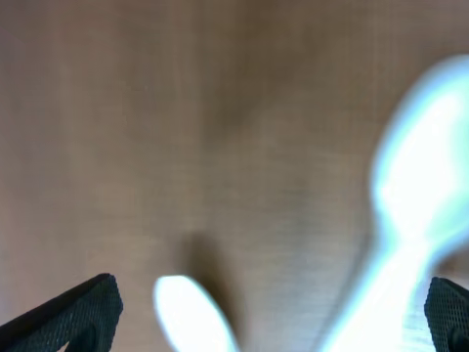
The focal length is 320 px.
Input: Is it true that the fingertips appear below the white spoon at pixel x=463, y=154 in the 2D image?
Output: Yes
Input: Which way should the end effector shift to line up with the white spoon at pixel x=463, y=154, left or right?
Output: Right
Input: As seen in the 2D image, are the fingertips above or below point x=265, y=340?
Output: Above
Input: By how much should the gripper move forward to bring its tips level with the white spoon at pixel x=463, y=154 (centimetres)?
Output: 2 centimetres
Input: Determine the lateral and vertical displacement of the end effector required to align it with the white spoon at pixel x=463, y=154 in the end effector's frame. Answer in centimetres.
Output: Right 6 centimetres, then up 4 centimetres
